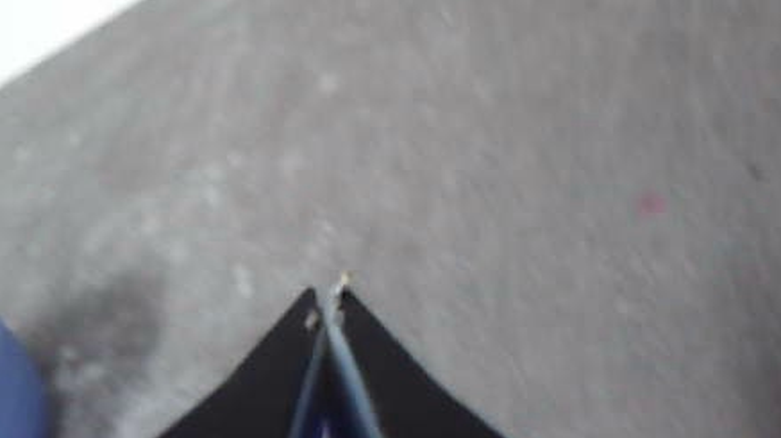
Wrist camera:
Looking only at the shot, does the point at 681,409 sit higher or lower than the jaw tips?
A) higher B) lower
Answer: B
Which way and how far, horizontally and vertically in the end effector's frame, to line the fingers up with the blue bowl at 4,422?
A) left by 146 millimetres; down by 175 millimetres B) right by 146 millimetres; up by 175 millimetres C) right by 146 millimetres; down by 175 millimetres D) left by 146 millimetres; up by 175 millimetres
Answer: A
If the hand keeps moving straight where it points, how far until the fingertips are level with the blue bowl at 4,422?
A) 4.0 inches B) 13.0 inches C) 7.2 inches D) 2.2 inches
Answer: C
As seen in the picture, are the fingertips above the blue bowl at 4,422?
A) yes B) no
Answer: A
